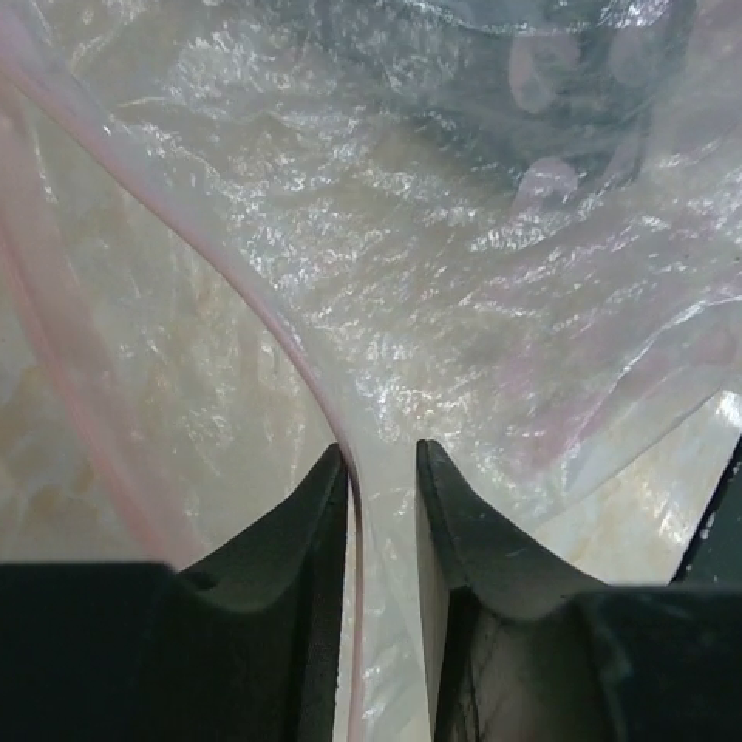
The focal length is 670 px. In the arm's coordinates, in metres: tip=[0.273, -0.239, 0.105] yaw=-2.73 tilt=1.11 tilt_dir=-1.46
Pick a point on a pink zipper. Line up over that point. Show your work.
Pink zipper: at (36, 309)
Where the gripper would land: (249, 464)
Gap right in the picture: about -0.068 m
Gap up in the picture: about 0.044 m
Picture right, in the arm's axes = (cos(yaw), sin(yaw)) = (cos(-2.73), sin(-2.73)) = (-0.916, -0.400)
Picture up, in the arm's axes = (-sin(yaw), cos(yaw)) = (0.400, -0.916)
Move = gap right * picture right + gap up * picture up = -0.068 * (-0.916, -0.400) + 0.044 * (0.400, -0.916) = (0.080, -0.013) m
Goal = tip + move = (0.273, -0.239) + (0.080, -0.013) = (0.353, -0.252) m
Length of the move = sqrt(0.080^2 + (-0.013)^2) = 0.081 m
Lined up already (within 0.02 m)? 0.081 >= 0.02, so no
